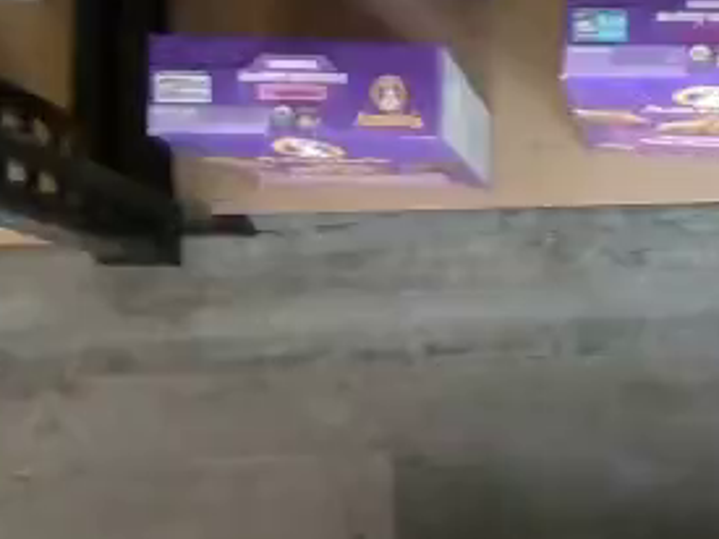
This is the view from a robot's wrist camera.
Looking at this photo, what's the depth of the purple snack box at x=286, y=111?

740 millimetres.

